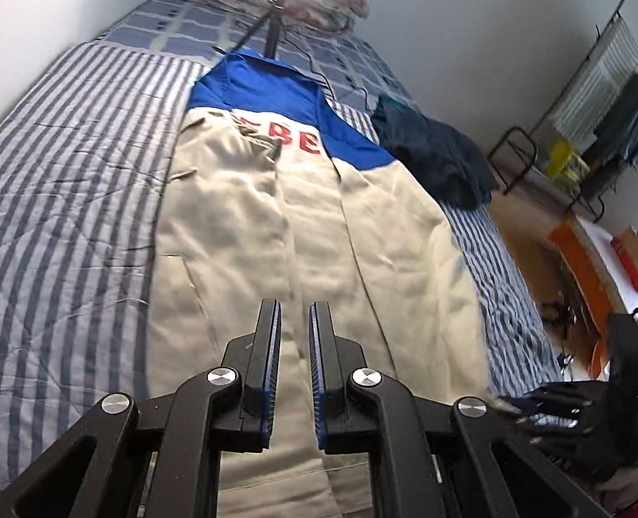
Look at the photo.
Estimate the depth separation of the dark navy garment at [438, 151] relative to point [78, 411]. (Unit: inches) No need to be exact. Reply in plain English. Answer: Seen from the camera, the dark navy garment at [438, 151] lies further off than point [78, 411] by about 18 inches.
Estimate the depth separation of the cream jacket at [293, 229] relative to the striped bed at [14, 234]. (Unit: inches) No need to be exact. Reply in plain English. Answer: Seen from the camera, the cream jacket at [293, 229] lies further off than the striped bed at [14, 234] by about 7 inches.
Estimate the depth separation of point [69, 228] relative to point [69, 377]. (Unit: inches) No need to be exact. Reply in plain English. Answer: Seen from the camera, point [69, 228] lies further off than point [69, 377] by about 3 inches.
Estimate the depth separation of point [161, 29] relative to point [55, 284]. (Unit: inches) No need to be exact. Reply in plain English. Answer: Seen from the camera, point [161, 29] lies further off than point [55, 284] by about 17 inches.
